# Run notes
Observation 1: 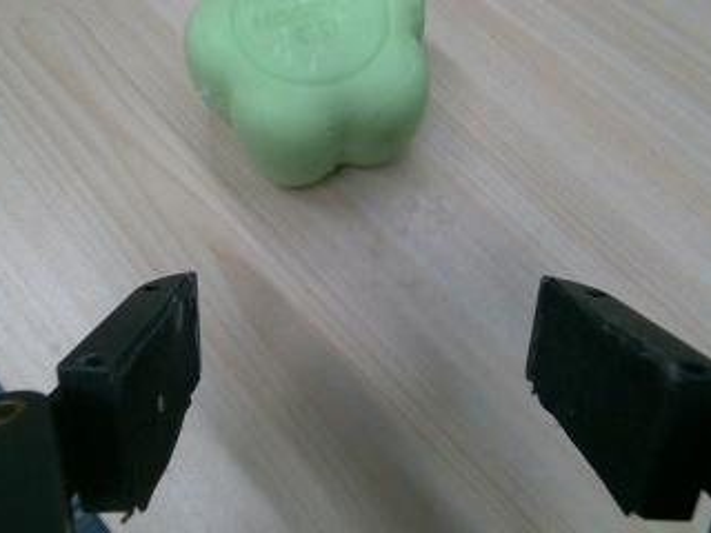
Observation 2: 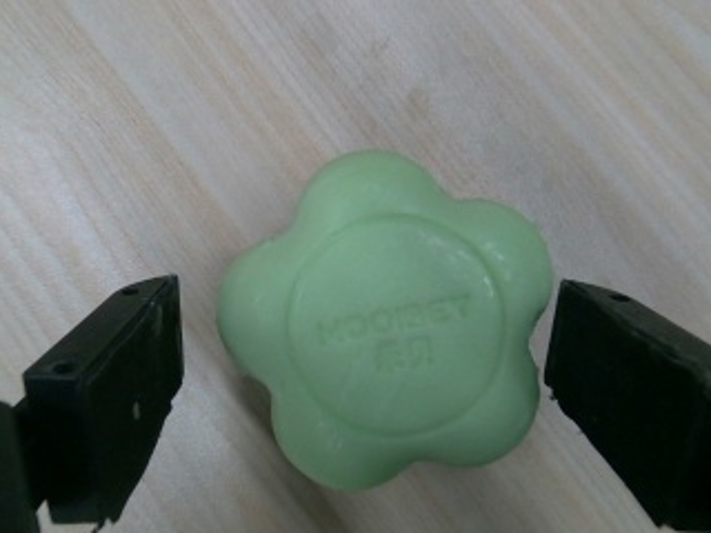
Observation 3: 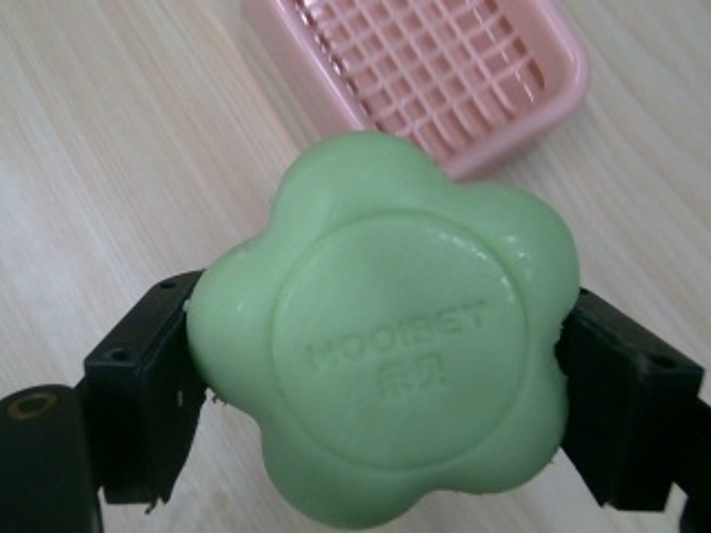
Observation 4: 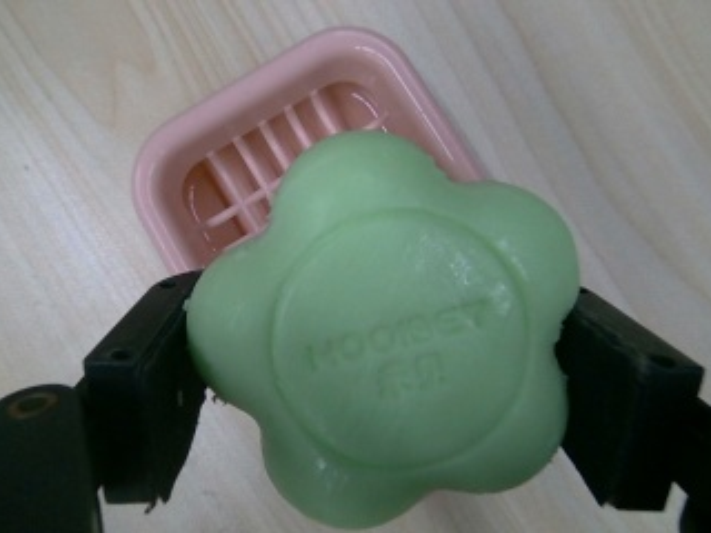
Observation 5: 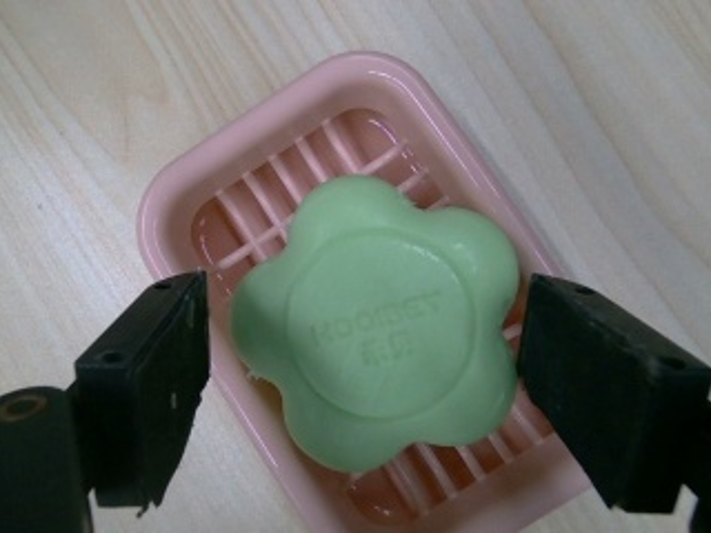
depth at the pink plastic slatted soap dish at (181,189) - 120 mm
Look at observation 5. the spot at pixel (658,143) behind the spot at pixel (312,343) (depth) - 53 mm
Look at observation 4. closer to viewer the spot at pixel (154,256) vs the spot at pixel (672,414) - The spot at pixel (672,414)
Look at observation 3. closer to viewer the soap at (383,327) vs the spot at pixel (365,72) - The soap at (383,327)
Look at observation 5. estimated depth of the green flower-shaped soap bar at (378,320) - 99 mm
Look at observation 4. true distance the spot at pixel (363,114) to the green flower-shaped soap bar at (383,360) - 91 mm
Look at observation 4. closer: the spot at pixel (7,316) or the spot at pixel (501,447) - The spot at pixel (501,447)
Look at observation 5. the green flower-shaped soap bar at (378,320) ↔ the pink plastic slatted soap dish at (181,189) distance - 62 mm
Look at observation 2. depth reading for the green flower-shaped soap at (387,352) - 86 mm
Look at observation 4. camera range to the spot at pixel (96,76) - 158 mm
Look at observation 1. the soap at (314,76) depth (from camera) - 113 mm
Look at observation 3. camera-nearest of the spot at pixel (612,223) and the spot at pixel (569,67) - The spot at pixel (569,67)
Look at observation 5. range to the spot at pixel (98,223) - 153 mm
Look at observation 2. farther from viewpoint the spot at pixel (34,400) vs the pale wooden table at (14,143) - The pale wooden table at (14,143)
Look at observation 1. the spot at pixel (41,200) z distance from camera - 136 mm
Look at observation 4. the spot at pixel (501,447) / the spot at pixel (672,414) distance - 23 mm
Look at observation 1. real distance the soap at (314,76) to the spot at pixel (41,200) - 91 mm
